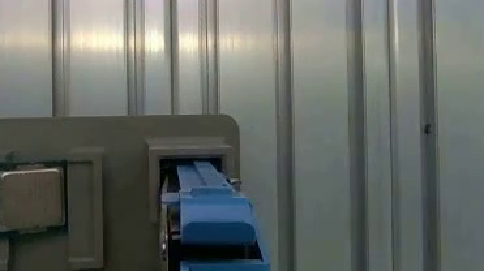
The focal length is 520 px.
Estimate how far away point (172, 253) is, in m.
0.126
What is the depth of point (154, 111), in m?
0.277
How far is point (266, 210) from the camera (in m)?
0.278
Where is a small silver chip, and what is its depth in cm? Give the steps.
Location: (30, 190)
Endpoints: (31, 166), (31, 231)
Span in pixels = 231 - 166 = 65 px
Real span: about 3.2 cm
Distance from the camera = focal length * real span / span in pixels = 520 * 3.2 / 65 = 25.6 cm
